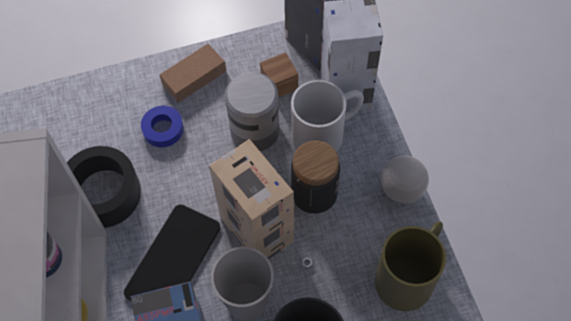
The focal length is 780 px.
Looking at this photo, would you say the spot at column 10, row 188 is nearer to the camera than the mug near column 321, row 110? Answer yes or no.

Yes.

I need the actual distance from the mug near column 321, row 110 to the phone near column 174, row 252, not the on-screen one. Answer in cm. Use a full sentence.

The distance separating the mug near column 321, row 110 and the phone near column 174, row 252 is roughly 30.2 cm.

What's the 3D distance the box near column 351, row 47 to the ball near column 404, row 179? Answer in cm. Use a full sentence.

The distance of the box near column 351, row 47 from the ball near column 404, row 179 is about 19.3 cm.

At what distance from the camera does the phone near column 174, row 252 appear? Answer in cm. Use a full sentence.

The estimated depth of the phone near column 174, row 252 from the camera is 107.9 cm.

